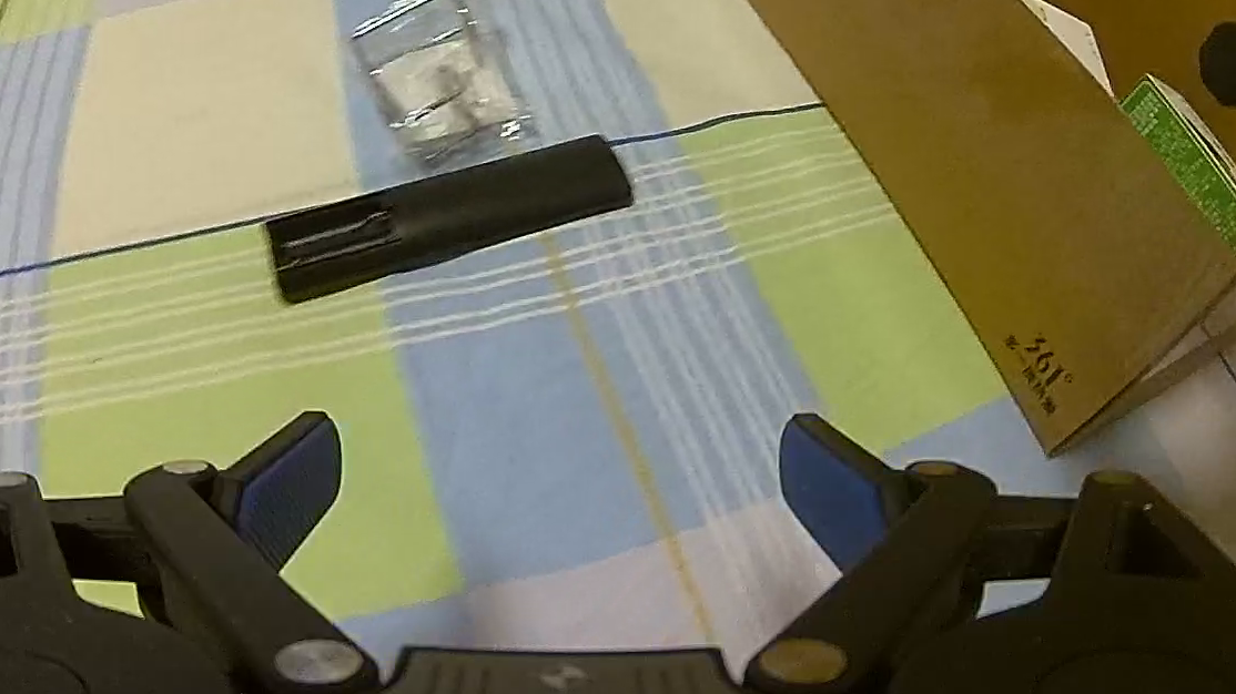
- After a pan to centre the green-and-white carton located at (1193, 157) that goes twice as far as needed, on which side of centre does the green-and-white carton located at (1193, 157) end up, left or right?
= left
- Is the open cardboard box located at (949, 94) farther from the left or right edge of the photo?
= left
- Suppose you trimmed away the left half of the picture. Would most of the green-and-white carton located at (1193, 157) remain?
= yes
